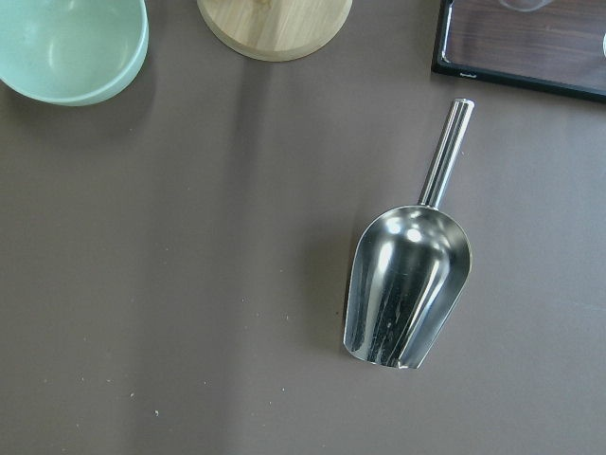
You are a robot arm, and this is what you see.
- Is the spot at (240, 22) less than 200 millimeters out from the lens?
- No
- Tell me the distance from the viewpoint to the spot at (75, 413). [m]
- It's 0.39 meters away.
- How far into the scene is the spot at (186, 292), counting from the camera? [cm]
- Maybe 40 centimeters.
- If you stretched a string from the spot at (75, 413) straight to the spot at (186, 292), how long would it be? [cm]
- About 14 centimeters.
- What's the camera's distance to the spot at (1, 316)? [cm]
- 39 centimeters or so.
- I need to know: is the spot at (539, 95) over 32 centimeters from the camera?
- Yes
